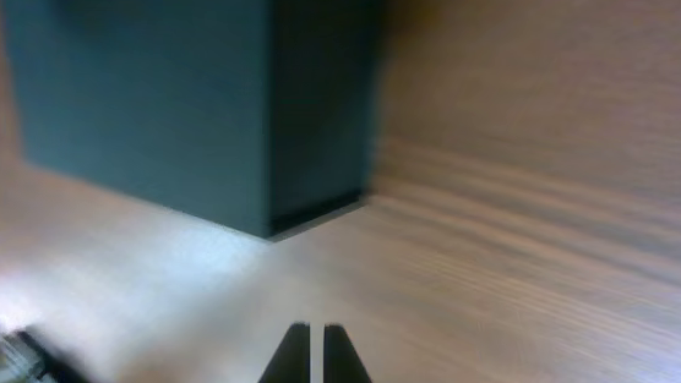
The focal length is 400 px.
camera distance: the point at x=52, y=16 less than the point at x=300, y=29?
no
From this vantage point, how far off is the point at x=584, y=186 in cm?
16.3 cm
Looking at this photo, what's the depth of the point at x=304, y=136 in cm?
15.6 cm
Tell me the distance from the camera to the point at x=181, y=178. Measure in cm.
15.6 cm
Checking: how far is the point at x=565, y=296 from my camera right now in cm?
17.4 cm
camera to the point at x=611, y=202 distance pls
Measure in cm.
15.9 cm
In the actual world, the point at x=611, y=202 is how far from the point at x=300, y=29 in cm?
13.5 cm
